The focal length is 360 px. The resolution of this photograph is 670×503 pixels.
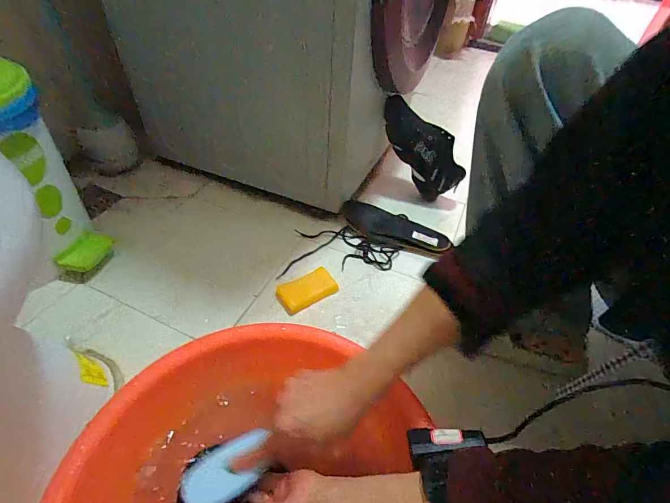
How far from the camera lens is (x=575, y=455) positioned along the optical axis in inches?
11.67

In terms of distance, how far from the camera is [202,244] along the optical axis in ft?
2.550

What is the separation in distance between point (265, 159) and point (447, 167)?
437mm

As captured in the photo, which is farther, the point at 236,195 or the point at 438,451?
the point at 236,195

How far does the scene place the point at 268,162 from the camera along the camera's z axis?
891mm

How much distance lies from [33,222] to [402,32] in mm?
730

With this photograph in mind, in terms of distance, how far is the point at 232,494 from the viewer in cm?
38.3

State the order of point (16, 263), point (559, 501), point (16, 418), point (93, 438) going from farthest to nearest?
point (16, 263) → point (16, 418) → point (93, 438) → point (559, 501)

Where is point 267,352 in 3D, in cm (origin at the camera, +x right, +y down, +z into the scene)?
(-8.4, 12.5, 44.7)

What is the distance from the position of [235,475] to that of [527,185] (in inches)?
16.95

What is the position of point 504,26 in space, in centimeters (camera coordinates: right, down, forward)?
(94.9, -126.0, 201.7)

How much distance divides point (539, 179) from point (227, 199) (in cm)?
64.1

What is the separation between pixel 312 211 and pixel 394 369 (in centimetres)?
50.6

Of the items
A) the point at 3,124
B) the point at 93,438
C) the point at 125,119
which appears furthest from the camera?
the point at 125,119

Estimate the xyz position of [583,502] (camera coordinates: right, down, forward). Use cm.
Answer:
(18.9, 19.0, 27.4)

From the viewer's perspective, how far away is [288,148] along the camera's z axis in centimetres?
87.5

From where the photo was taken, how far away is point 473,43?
1.618m

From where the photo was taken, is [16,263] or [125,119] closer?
[16,263]

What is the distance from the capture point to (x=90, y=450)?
35.2cm

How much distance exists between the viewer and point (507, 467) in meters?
0.306

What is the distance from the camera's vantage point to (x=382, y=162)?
0.936 m

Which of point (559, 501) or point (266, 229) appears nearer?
point (559, 501)

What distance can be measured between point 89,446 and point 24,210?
44.2 centimetres
